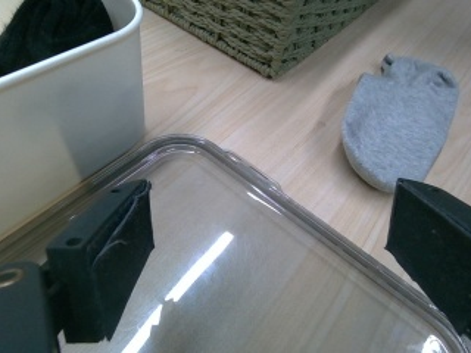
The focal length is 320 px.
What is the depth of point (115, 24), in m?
0.16
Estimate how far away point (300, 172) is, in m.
0.20
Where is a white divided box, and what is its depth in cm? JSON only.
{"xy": [28, 128], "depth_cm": 12.0}
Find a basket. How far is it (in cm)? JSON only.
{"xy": [268, 33], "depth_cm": 22.2}
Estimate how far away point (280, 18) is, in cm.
20.8
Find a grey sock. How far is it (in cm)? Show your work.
Location: (396, 121)
Edges: (349, 104), (443, 141)
Size in pixels = √((443 − 349)² + (141 − 104)²) = 101 px
Physical size ≈ 7.3 cm
Depth = focal length × physical size / size in pixels = 320 × 7.3 / 101 = 23.1 cm
